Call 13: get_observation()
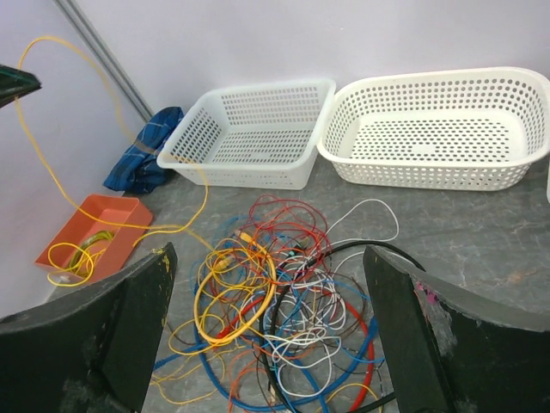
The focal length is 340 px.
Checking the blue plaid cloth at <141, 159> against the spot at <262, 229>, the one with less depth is the spot at <262, 229>.
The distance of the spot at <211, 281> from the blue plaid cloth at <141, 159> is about thirty-seven centimetres.
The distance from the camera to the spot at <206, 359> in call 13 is fifty-one centimetres.
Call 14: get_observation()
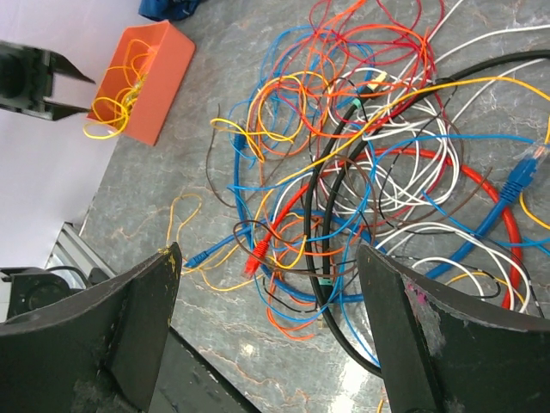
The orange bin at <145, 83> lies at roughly fifty-three centimetres from the camera.
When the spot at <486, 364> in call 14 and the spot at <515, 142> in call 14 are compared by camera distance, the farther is the spot at <515, 142> in call 14.
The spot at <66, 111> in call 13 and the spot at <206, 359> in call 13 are sixty-seven centimetres apart.
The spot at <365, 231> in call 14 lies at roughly twenty-nine centimetres from the camera.
